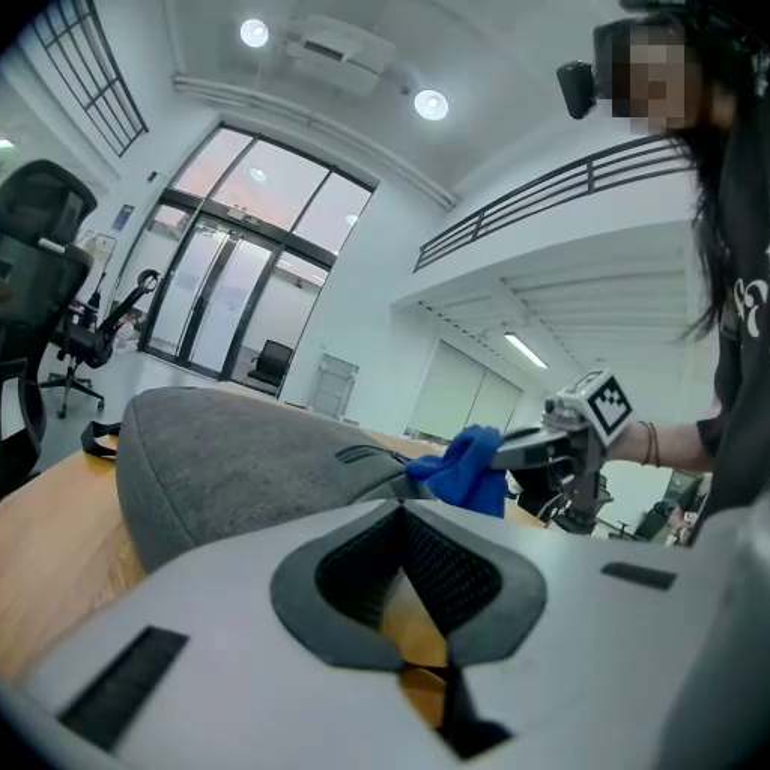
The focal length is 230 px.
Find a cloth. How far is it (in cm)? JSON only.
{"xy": [466, 469], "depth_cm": 24.0}
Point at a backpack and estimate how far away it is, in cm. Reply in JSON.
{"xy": [214, 466], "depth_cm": 11.4}
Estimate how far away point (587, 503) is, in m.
0.211
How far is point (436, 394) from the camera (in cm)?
479.0
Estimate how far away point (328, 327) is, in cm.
362.0
